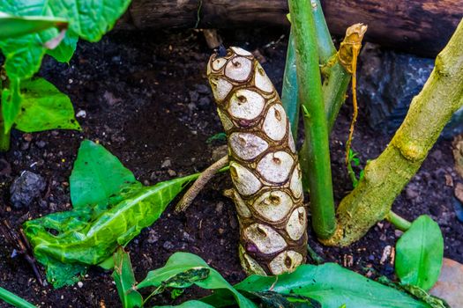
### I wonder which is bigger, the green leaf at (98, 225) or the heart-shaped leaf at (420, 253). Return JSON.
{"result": "green leaf"}

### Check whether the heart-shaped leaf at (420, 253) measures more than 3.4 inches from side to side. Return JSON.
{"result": false}

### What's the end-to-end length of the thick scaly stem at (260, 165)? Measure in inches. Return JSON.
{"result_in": 8.8}

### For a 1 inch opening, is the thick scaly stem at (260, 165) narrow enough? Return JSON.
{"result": false}

